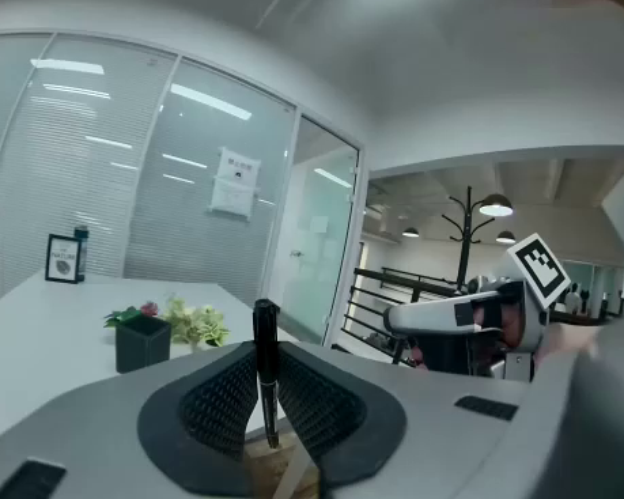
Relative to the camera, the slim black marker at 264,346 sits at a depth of ten centimetres.
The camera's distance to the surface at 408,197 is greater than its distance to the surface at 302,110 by two hundred twenty-eight centimetres.
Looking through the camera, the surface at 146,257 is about one hundred seven centimetres away.
